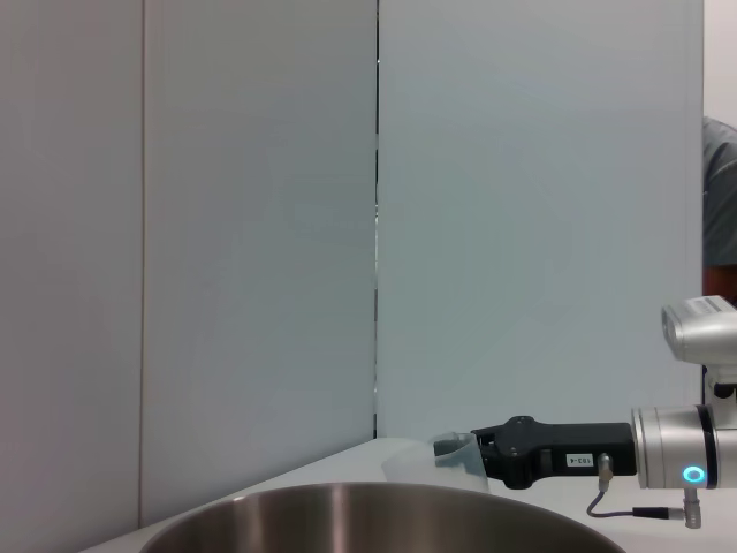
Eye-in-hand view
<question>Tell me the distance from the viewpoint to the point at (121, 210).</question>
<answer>I'd say 584 millimetres.</answer>
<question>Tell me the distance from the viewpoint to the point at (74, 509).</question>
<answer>I'd say 554 millimetres.</answer>
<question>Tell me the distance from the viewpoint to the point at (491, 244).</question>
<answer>I'd say 855 millimetres.</answer>
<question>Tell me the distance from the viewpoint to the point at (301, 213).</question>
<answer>I'd say 789 millimetres.</answer>
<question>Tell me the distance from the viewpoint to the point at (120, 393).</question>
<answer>I'd say 589 millimetres.</answer>
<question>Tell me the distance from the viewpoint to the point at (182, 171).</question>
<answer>I'd say 640 millimetres.</answer>
